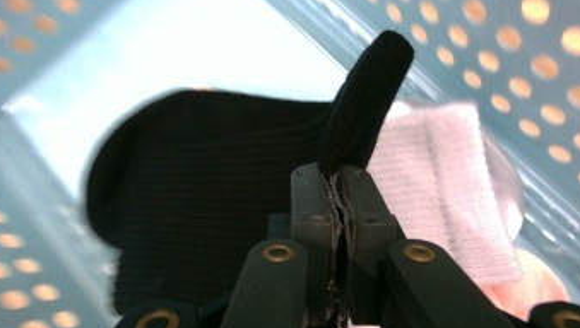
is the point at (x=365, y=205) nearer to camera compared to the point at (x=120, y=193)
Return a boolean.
True
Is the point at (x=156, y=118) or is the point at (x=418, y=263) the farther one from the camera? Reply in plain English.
Comparing how far the point at (x=156, y=118) and the point at (x=418, y=263) are from the camera, the farther is the point at (x=156, y=118).
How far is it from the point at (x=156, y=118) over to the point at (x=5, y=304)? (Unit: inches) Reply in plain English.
The 3D distance between the point at (x=156, y=118) and the point at (x=5, y=304) comes to 3.6 inches.
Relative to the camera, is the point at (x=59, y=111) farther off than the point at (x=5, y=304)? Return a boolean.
True
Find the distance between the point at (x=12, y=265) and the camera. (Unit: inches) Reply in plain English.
The point at (x=12, y=265) sits 6.1 inches from the camera.
